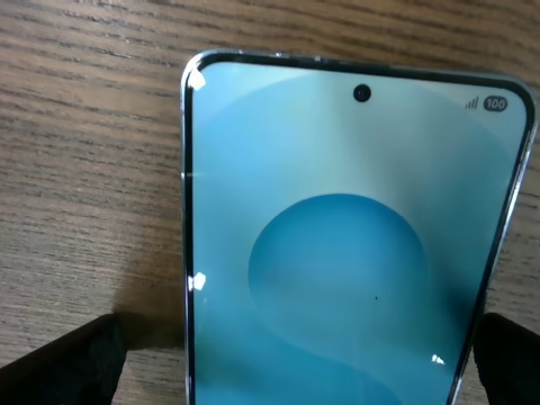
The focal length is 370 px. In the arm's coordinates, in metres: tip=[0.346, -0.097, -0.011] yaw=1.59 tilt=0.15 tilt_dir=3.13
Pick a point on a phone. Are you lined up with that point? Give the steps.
Phone: at (321, 377)
Where the gripper would land: (301, 332)
Error right in the image ≈ 0.006 m
Error up in the image ≈ -0.011 m
Image right, in the arm's axes = (cos(yaw), sin(yaw)) = (cos(1.59), sin(1.59)) = (-0.019, 1.000)
Image up, in the arm's axes = (-sin(yaw), cos(yaw)) = (-1.000, -0.019)
Move = error right × image right + error up × image up = 0.006 × (-0.019, 1.000) + (-0.011) × (-1.000, -0.019) = (0.011, 0.006) m
New position = tip + move = (0.346, -0.097) + (0.011, 0.006) = (0.357, -0.091) m
Distance to move = √(0.011² + 0.006²) = 0.013 m
Lined up (within 0.02 m)? 0.013 < 0.02, so yes
